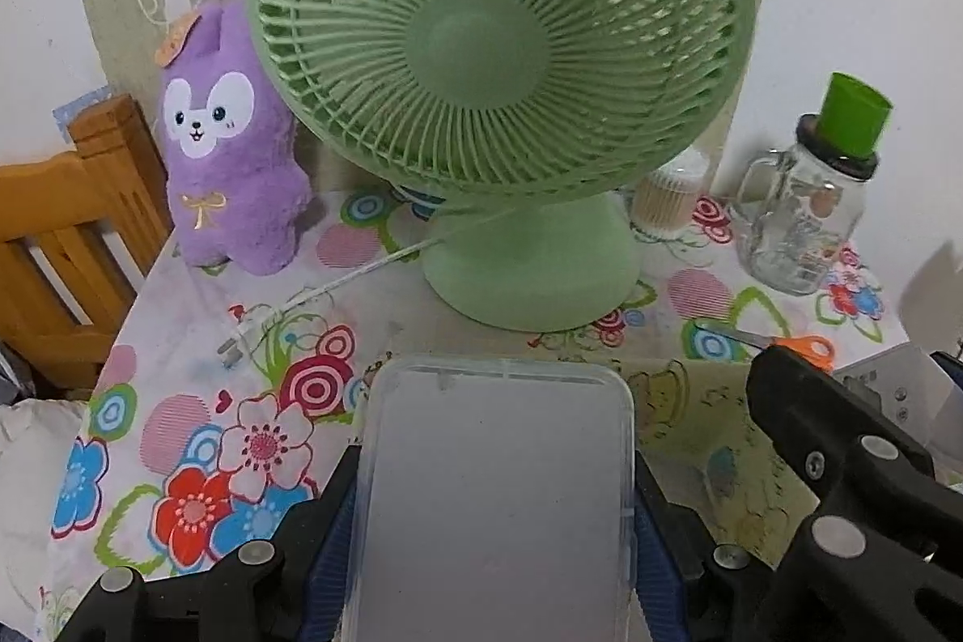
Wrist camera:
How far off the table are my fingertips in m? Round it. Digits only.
0.15
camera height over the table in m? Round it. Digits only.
0.27
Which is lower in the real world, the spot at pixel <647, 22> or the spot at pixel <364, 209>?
spot at pixel <364, 209>
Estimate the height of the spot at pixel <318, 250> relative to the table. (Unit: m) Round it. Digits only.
0.00
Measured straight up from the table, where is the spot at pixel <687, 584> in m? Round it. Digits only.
0.20
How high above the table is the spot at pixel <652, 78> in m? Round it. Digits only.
0.20
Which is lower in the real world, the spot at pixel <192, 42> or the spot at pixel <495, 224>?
spot at pixel <495, 224>
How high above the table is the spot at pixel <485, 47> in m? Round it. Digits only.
0.21
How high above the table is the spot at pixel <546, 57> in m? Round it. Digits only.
0.21
